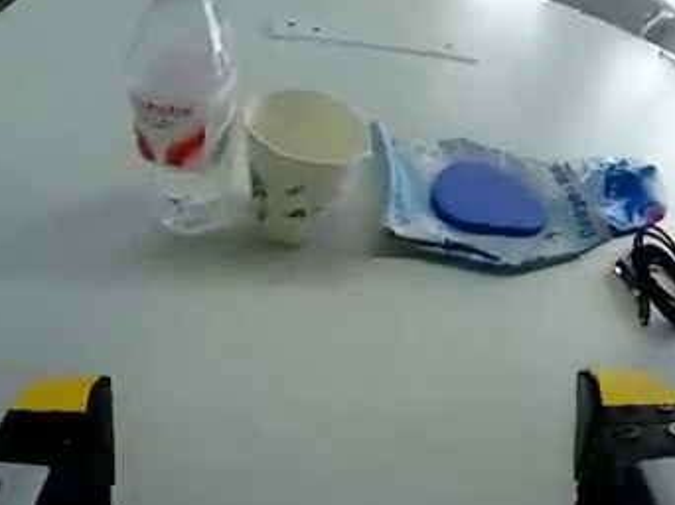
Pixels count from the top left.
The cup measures 5.7 centimeters across.
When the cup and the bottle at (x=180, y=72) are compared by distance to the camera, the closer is the bottle.
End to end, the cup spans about 9.6 centimeters.
